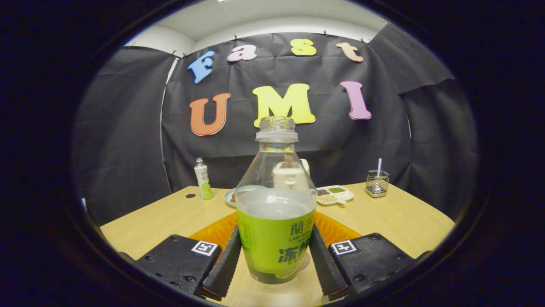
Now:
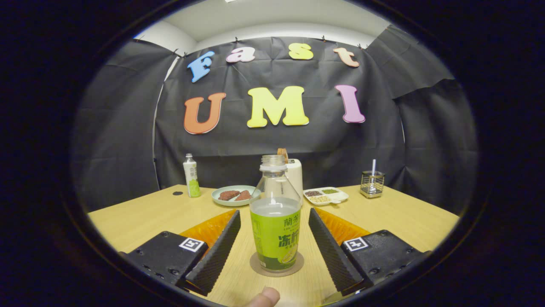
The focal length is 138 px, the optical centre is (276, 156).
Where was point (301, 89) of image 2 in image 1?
[306, 87]
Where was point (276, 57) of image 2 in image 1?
[278, 54]
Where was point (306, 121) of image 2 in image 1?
[313, 119]
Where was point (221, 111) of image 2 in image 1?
[227, 111]
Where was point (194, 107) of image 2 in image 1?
[199, 109]
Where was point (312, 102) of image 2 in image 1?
[318, 100]
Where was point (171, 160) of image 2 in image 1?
[181, 163]
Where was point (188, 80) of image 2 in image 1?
[190, 82]
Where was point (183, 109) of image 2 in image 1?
[189, 111]
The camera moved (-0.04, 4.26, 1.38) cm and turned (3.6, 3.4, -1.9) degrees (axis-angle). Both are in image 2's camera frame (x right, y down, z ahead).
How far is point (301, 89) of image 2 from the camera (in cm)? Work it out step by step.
In image 1: (306, 87)
Lens distortion: too large to triangulate
Depth: about 73.9 cm
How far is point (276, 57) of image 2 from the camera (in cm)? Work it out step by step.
In image 1: (278, 54)
Lens distortion: too large to triangulate
Depth: about 75.2 cm
